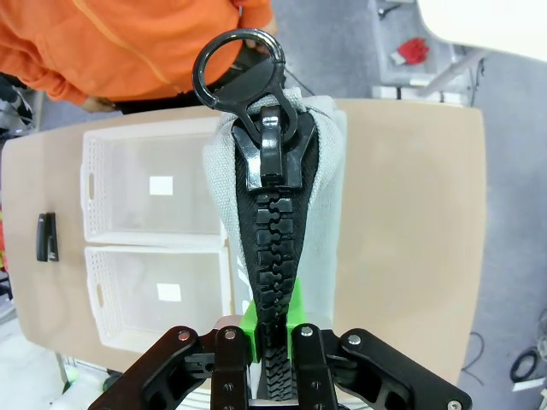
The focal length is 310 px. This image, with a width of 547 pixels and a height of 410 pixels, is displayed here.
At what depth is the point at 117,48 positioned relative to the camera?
397 mm

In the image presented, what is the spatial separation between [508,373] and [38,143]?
2.51 m

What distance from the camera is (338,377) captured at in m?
0.10

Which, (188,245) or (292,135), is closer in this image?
(292,135)

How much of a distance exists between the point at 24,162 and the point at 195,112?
0.52 m

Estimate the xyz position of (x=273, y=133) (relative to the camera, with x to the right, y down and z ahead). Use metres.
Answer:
(0.000, -0.027, 0.106)

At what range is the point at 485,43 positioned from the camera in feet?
1.55

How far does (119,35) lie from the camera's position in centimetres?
36.6

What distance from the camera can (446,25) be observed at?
48.5 cm

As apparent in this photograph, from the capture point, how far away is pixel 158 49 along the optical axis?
0.43 metres

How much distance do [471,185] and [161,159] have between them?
0.59 meters

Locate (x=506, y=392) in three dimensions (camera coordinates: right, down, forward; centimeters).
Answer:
(153.5, 120.4, 136.6)

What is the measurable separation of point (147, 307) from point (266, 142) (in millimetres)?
603

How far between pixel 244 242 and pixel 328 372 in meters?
0.06

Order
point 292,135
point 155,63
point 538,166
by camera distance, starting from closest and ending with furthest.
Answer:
point 292,135 → point 155,63 → point 538,166

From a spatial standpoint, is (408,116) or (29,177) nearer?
(408,116)

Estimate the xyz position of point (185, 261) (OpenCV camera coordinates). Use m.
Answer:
(-0.173, 0.099, 0.578)

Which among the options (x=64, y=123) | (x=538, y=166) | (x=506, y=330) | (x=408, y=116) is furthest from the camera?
(x=64, y=123)

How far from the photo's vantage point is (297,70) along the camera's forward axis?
141.4cm

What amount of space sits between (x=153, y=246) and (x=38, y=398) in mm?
1938

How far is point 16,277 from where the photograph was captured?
0.65 m

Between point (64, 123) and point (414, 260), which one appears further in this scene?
point (64, 123)

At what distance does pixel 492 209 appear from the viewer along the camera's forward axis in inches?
51.19
